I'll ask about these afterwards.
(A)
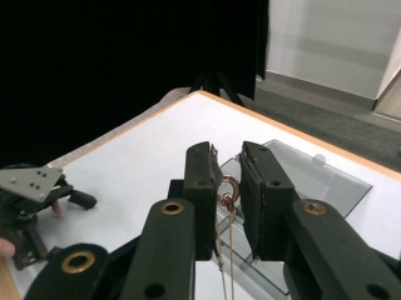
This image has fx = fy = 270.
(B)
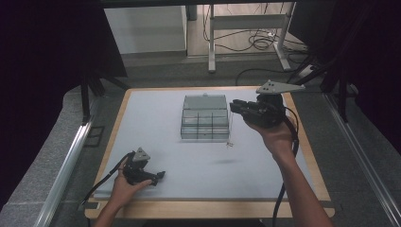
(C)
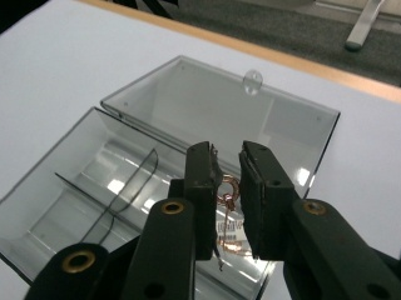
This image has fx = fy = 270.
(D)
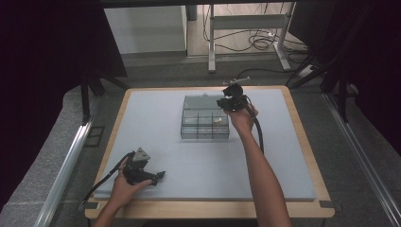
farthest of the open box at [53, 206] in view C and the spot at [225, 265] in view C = open box at [53, 206] in view C
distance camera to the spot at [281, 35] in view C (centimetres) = 131
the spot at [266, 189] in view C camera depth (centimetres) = 8
